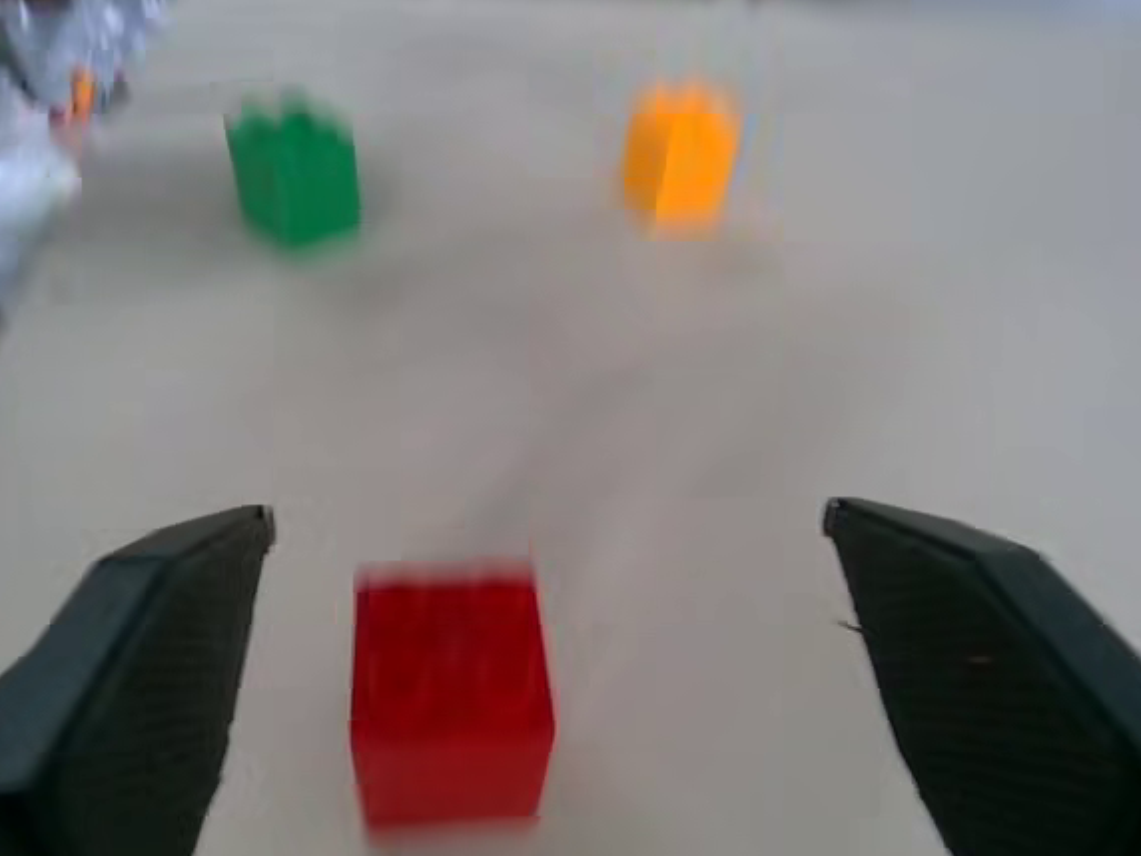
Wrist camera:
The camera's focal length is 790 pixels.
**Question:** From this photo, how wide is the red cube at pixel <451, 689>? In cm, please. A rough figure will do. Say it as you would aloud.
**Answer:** Three centimetres

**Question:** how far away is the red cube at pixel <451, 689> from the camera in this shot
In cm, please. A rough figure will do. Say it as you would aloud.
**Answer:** Twelve centimetres

